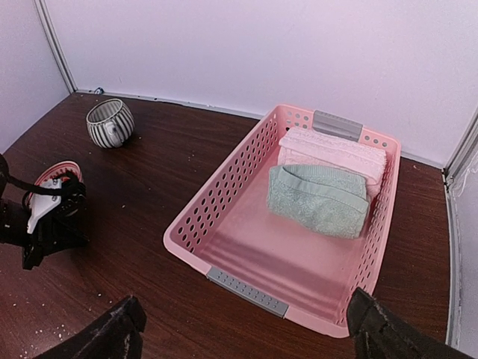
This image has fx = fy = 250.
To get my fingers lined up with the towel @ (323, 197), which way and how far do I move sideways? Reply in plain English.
For the towel @ (323, 197): 9.8 centimetres right.
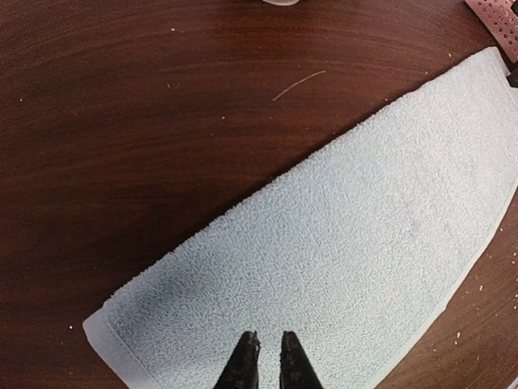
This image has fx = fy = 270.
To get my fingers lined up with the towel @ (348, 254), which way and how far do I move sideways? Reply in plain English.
For the towel @ (348, 254): 5.1 centimetres right.
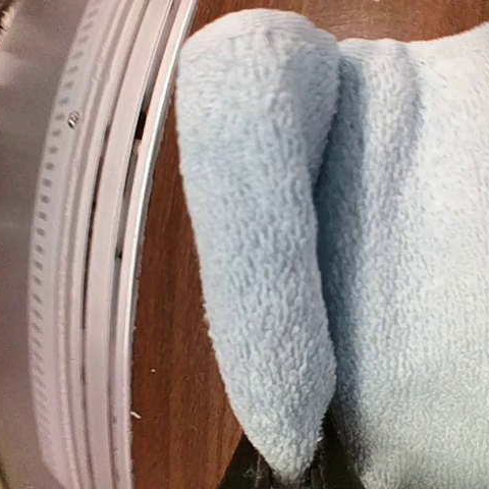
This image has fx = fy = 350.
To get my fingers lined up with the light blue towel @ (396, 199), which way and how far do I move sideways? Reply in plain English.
For the light blue towel: 2.5 centimetres right.
